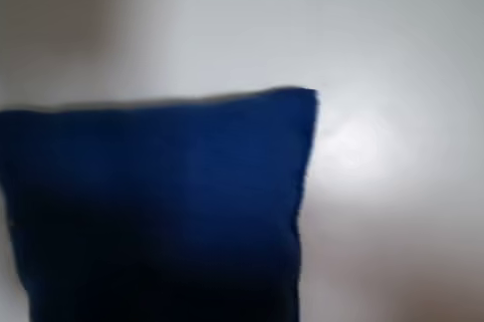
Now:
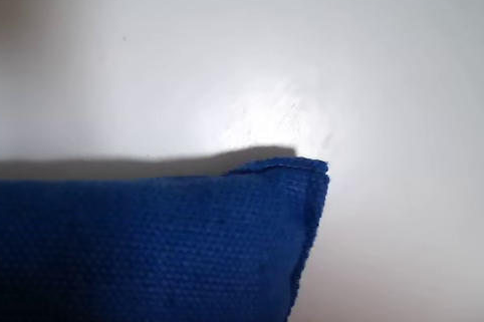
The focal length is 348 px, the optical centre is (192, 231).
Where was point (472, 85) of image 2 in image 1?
[472, 49]
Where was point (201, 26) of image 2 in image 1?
[249, 20]
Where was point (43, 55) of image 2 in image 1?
[146, 48]
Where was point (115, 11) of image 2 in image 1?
[192, 16]
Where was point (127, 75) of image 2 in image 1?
[198, 58]
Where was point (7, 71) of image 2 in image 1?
[124, 60]
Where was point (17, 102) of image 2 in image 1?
[128, 80]
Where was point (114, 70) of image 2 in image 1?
[190, 55]
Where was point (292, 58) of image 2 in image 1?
[317, 37]
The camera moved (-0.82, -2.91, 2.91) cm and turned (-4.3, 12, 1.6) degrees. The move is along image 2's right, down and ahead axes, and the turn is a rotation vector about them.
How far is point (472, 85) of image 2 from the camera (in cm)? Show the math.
Match in image 1: (472, 49)
Lens distortion: small
Without the rotation = (472, 49) rotated by (4.3, -12, -1.6) degrees = (371, 35)
Disparity in x = 371 - 472 = -101 px
Pixels from centre = 371 - 192 = 179 px
Depth = (focal length × move right - pixels from centre × move ahead) / disparity = (348 × (-0.82) - 179 × 2.91) / (-101) = (-285.36 - 520.89) / (-101) = -806.25 / (-101) = 8.0 cm
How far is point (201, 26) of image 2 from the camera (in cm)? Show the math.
Match in image 1: (249, 20)
Lens distortion: small
Without the rotation = (249, 20) rotated by (4.3, -12, -1.6) degrees = (170, -16)
Disparity in y = -16 - 26 = -42 px
Pixels from centre = -16 - 231 = -247 px
Depth = (focal length × move down - pixels from centre × move ahead) / disparity = (348 × (-2.91) - (-247) × 2.91) / (-42) = (-1012.68 - (-718.77)) / (-42) = -293.91 / (-42) = 7.0 cm
